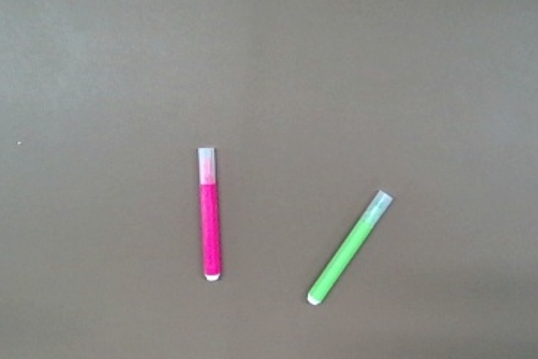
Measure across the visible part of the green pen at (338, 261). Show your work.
True size ≈ 13.3 cm
Edge pixels: (310, 303), (386, 193)
Size in the image = sqrt((386 - 310)^2 + (303 - 193)^2) = 134 px
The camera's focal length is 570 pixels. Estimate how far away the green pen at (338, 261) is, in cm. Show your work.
Depth = focal length * true size / size in the image = 570 * 13.3 / 134 = 56.6 cm
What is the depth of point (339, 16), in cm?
53.6
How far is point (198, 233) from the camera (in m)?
0.575
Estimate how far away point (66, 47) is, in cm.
55.0
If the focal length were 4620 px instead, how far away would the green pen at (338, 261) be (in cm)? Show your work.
Depth = focal length * true size / size in the image = 4620 * 13.3 / 134 = 458.6 cm
